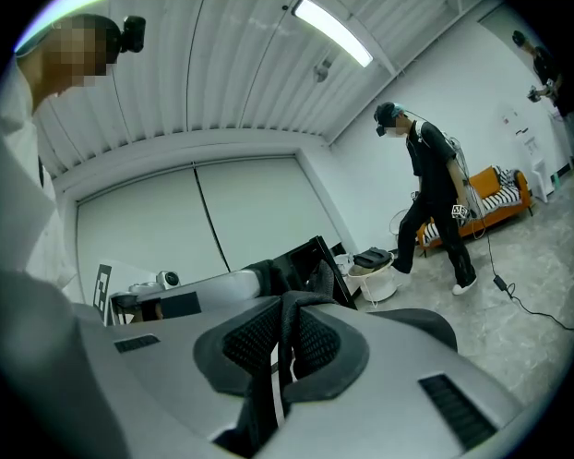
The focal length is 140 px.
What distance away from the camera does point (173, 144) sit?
48.79 inches

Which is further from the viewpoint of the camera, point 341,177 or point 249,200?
point 341,177

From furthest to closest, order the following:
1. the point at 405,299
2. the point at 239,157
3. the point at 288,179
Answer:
the point at 288,179 → the point at 239,157 → the point at 405,299

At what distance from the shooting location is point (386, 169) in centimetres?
215.6

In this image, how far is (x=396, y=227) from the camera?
7.201ft

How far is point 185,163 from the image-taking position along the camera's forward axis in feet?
4.868

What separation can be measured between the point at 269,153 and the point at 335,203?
1.380 metres

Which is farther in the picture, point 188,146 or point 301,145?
point 301,145

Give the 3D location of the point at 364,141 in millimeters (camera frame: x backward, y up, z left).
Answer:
(-2266, 1725, -1543)

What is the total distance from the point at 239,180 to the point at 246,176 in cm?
13.2

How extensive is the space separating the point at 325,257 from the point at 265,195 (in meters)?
1.184

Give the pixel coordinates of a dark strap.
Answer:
[270,392]

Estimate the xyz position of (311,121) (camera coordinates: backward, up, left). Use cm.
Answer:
(-218.2, 200.7, -45.8)

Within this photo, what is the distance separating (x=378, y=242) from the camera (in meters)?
2.334

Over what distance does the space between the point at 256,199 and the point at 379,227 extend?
2329 millimetres

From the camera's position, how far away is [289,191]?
6.920ft

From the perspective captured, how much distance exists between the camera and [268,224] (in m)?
1.760

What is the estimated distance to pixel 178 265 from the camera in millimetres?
1180
